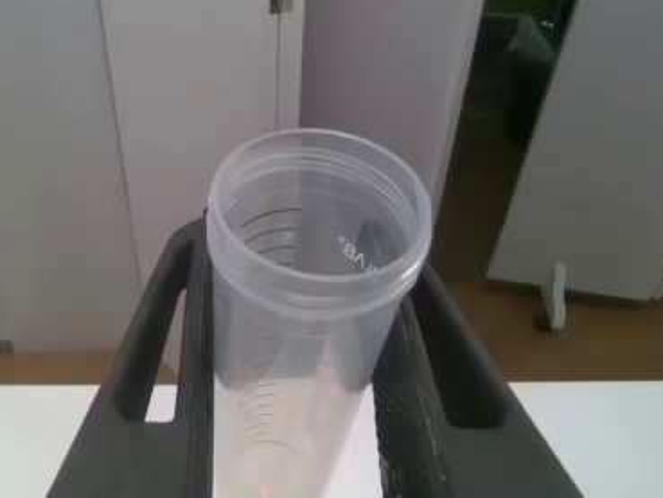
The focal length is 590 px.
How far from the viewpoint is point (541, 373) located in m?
1.425

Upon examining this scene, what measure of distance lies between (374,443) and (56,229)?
0.980 meters

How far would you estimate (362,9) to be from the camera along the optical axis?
3.003 feet

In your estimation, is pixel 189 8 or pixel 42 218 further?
pixel 42 218

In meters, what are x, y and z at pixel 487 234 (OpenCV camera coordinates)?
(0.458, -0.041, 1.845)

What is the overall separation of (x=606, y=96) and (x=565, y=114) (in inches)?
3.14

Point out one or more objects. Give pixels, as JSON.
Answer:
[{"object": "clear test tube", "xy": [297, 333]}]

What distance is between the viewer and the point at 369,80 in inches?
38.11

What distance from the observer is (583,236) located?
4.945ft

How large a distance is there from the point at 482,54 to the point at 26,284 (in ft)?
5.791

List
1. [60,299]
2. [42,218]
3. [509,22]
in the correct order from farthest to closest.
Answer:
1. [509,22]
2. [60,299]
3. [42,218]

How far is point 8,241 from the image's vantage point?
115.1 centimetres

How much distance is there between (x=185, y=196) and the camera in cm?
104.8

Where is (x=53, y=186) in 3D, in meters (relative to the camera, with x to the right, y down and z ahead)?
(-0.553, -0.126, 1.095)

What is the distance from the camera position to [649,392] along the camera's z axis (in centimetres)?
46.2

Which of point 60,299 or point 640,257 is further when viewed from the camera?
point 640,257

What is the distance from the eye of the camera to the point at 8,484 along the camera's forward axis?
340mm

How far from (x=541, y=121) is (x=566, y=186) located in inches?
7.14
